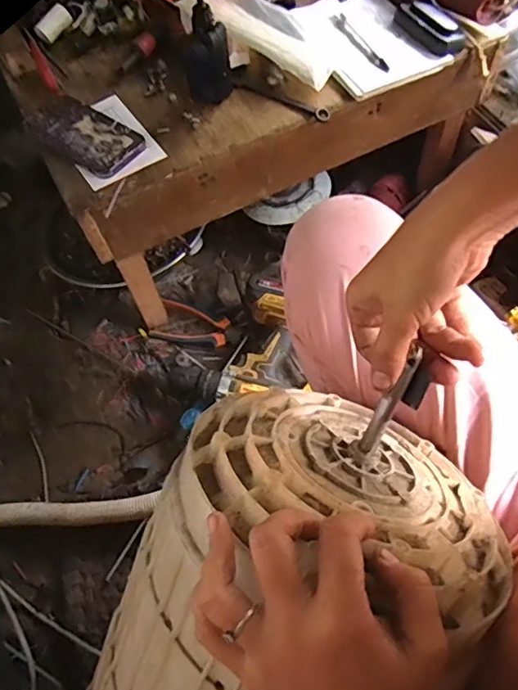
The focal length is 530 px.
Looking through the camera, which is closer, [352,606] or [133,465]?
[352,606]

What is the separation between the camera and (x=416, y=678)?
24.7cm

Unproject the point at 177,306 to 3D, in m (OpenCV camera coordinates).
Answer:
(-0.142, -0.067, 0.932)

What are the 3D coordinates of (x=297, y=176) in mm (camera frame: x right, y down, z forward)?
(56, -245, 773)

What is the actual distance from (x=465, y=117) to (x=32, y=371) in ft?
2.760

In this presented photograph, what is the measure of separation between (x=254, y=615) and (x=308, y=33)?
0.754 metres

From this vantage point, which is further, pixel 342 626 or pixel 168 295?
pixel 168 295

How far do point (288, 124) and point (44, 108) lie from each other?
0.333 m

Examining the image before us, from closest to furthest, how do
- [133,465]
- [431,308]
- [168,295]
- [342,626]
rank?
[342,626]
[431,308]
[133,465]
[168,295]

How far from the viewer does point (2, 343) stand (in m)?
0.939

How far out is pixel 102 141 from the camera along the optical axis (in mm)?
674

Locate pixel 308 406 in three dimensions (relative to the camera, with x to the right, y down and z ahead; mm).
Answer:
(39, 48, 417)

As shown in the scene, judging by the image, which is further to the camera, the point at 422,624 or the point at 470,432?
the point at 470,432

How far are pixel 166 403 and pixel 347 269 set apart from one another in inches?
18.68

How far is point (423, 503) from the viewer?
34.7 cm

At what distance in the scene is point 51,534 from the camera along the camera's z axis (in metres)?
0.769

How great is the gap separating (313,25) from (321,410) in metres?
0.613

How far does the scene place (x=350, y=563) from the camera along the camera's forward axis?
25.5cm

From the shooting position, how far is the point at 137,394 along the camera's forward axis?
87.0 cm

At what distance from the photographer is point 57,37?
79.3cm

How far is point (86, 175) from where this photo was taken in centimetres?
65.7

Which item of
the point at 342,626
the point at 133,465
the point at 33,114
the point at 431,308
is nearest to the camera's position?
the point at 342,626

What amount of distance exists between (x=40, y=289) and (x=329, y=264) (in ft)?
2.370
